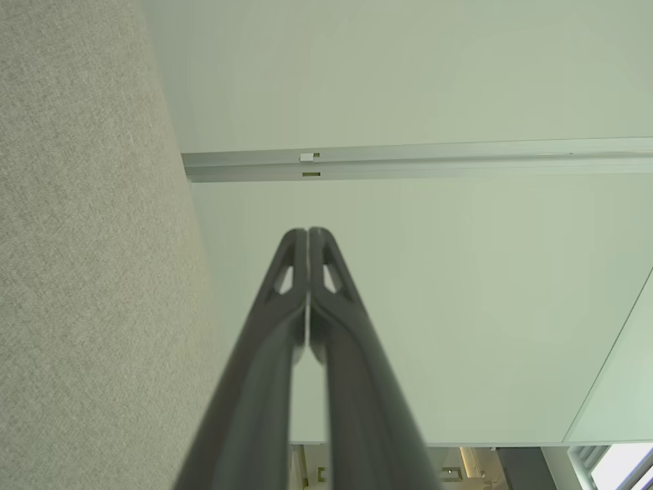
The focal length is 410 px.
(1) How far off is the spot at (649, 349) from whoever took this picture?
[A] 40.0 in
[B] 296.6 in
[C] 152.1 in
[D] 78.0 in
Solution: [A] 40.0 in
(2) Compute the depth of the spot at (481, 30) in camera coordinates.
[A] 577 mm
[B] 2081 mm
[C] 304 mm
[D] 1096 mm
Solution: [A] 577 mm
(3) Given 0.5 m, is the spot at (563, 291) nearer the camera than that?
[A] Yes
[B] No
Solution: [B] No
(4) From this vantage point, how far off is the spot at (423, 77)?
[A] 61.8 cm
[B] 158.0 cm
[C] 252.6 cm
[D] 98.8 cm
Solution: [A] 61.8 cm
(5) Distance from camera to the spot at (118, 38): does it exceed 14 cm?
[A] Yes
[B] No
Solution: [A] Yes
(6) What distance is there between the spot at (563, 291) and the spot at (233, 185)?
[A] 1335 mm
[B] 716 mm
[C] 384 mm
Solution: [B] 716 mm
